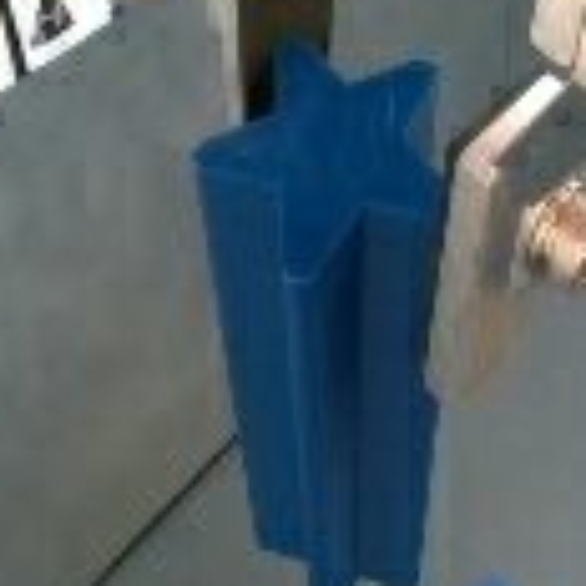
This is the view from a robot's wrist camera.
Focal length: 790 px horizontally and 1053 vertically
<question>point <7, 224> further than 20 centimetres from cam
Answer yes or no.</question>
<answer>yes</answer>
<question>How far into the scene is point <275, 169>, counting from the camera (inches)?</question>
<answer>5.2 inches</answer>
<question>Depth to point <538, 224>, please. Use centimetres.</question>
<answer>11.1 centimetres</answer>
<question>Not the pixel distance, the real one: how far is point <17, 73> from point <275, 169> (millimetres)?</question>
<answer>492 millimetres</answer>
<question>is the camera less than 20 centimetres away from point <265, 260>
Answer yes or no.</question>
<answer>yes</answer>
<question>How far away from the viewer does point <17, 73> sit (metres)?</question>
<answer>0.576 metres</answer>
